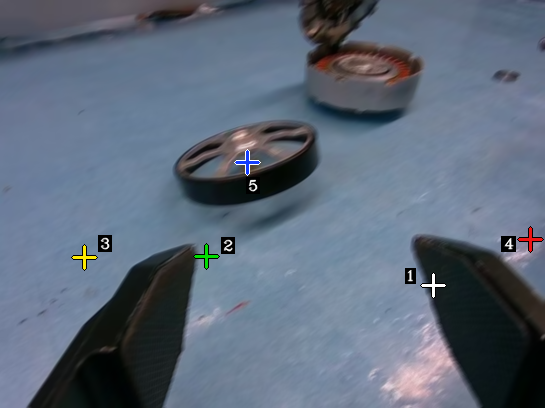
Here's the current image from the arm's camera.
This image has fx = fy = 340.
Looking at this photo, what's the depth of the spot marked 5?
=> 18.3 centimeters.
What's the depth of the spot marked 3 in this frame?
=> 17.4 centimeters.
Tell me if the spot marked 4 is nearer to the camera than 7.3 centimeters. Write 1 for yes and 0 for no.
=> 0
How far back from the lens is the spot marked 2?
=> 17.2 centimeters.
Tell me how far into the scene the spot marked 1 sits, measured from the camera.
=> 9.4 centimeters.
